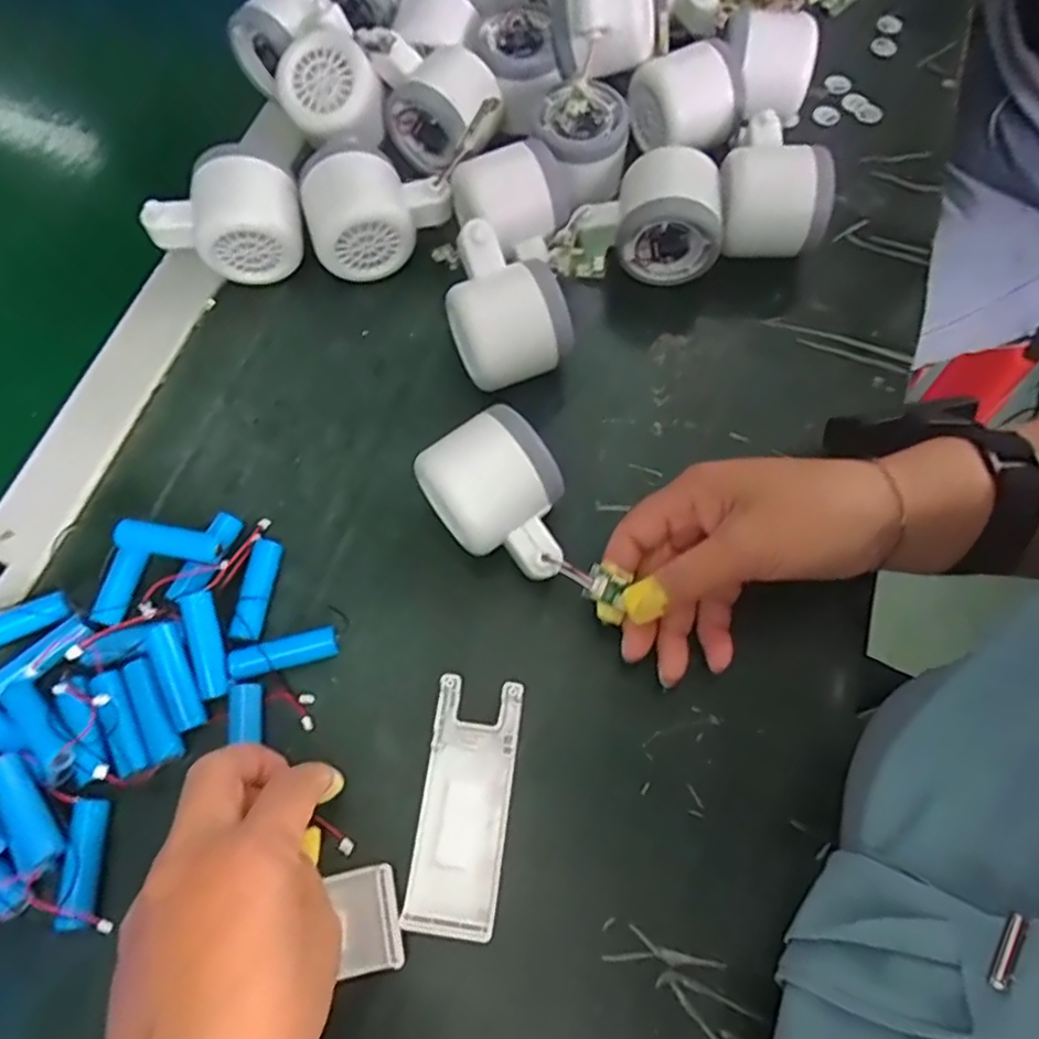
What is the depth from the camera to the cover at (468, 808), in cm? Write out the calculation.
Opposite edges: (507, 681), (465, 940)
Actual size parallel to the image plane: about 11.8 cm
Size in the image = sqrt((507 - 465)^2 + (940 - 681)^2) = 262 px
Focal length: about 690 px
Distance from the camera = focal length * actual size / size in the image = 690 * 11.8 / 262 = 31.1 cm
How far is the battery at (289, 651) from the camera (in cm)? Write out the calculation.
Opposite edges: (228, 668), (337, 640)
Actual size parallel to the image plane: about 5.5 cm
Size in the image = sqrt((337 - 228)^2 + (668 - 640)^2) = 113 px
Distance from the camera = focal length * actual size / size in the image = 690 * 5.5 / 113 = 33.6 cm
